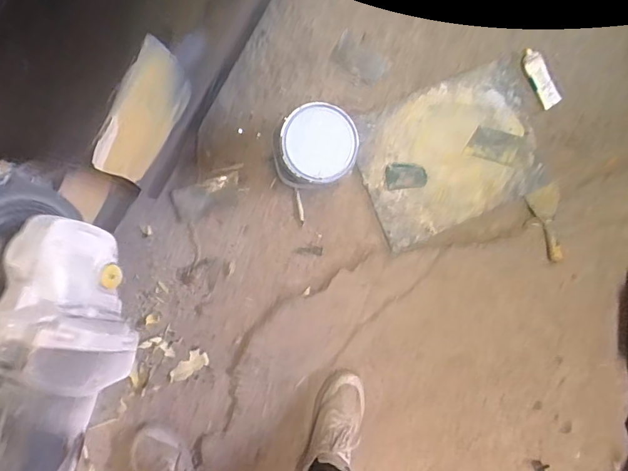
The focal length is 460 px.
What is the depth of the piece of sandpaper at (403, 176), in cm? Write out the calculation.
Endpoints: (384, 176), (427, 176)
Real size: about 10.1 cm
Size in the image = 427 - 384 = 43 px
Depth = focal length * real size / size in the image = 460 * 10.1 / 43 = 108.0 cm
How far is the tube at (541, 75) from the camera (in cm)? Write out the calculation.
Endpoints: (526, 48), (553, 106)
Real size: about 15.3 cm
Size in the image = sqrt((553 - 526)^2 + (106 - 48)^2) = 64 px
Depth = focal length * real size / size in the image = 460 * 15.3 / 64 = 110.0 cm
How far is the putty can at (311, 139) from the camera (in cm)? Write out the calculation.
Endpoints: (273, 144), (359, 144)
Real size: about 18.0 cm
Size in the image = 359 - 273 = 86 px
Depth = focal length * real size / size in the image = 460 * 18.0 / 86 = 96.3 cm
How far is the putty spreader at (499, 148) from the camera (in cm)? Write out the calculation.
Endpoints: (468, 141), (526, 157)
Real size: about 14.4 cm
Size in the image = sqrt((526 - 468)^2 + (157 - 141)^2) = 60 px
Depth = focal length * real size / size in the image = 460 * 14.4 / 60 = 110.4 cm
